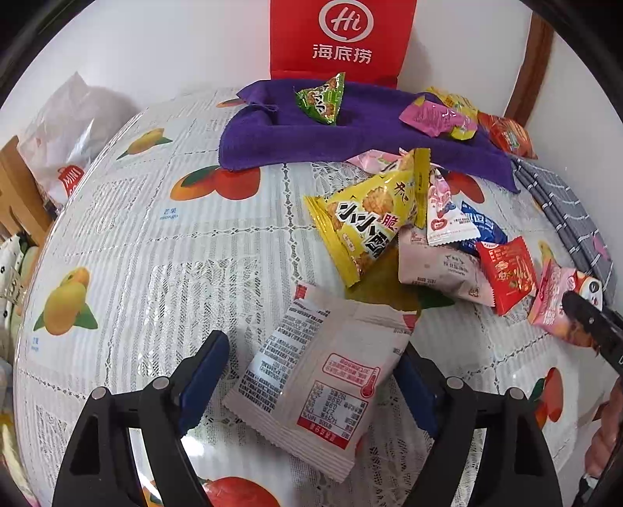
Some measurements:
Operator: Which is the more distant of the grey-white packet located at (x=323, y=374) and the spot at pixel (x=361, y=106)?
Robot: spot at pixel (x=361, y=106)
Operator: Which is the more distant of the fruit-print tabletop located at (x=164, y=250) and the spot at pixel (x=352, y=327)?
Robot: fruit-print tabletop located at (x=164, y=250)
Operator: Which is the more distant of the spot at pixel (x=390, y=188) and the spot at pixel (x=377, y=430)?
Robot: spot at pixel (x=390, y=188)
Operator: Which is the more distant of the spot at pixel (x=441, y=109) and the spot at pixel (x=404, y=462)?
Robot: spot at pixel (x=441, y=109)
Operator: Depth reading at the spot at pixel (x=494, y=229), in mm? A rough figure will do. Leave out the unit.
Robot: 160
